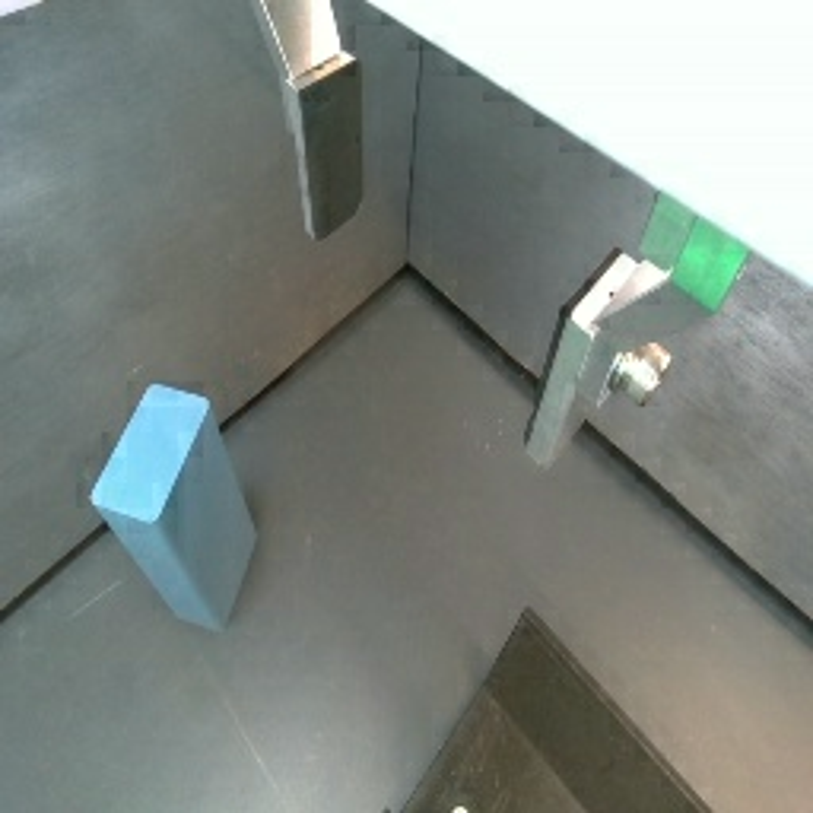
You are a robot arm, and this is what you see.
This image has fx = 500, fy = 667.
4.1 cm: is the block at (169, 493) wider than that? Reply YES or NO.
YES
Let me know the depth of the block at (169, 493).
20.7 cm
